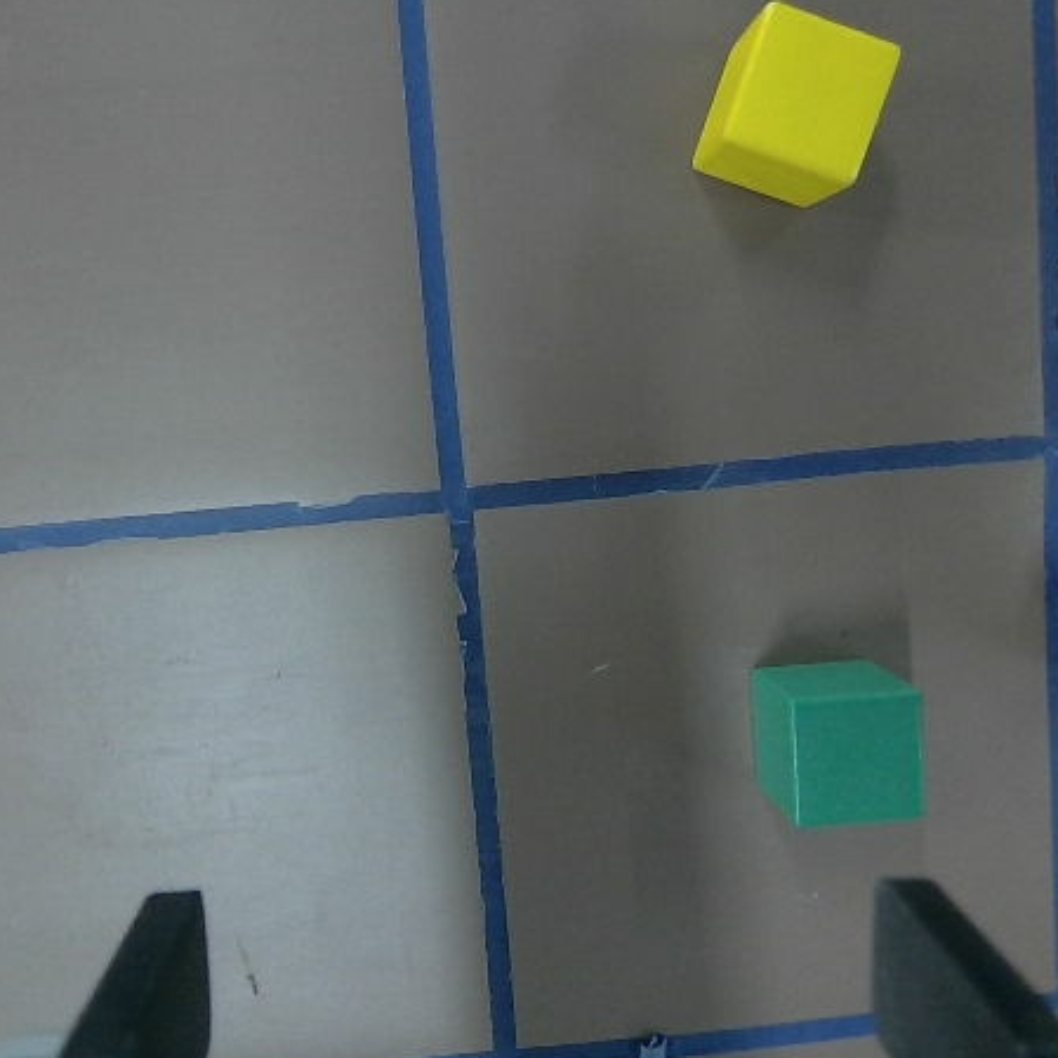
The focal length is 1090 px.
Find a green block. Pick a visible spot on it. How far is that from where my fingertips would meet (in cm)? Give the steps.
Where the fingertips would meet: pixel (531, 910), depth ≈ 16.0 cm
Green block: pixel (842, 759), depth ≈ 39.8 cm
Ahead = object depth - fingertip depth = 39.8 - 16.0 = 23.8 cm
Right of the fingertips ≈ 13.2 cm
Down from the fingertips ≈ 3.1 cm
Distance = √(ahead² + right² + down²) = √(23.8² + 13.2² + 3.1²) = 27.4 cm
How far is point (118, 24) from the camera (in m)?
0.413
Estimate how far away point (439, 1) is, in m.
0.415
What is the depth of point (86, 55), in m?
0.414
